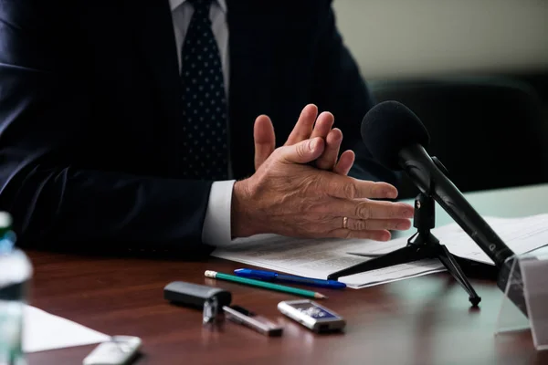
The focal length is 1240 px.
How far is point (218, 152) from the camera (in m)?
1.93
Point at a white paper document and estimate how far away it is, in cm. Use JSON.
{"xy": [320, 258], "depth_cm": 152.3}
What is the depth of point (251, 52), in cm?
196.8
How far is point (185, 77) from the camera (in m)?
1.90
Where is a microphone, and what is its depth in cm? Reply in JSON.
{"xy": [433, 182], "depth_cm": 135.4}
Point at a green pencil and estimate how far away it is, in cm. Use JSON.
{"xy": [264, 285], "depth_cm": 137.8}
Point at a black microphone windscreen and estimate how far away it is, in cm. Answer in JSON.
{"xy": [392, 131], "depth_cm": 139.5}
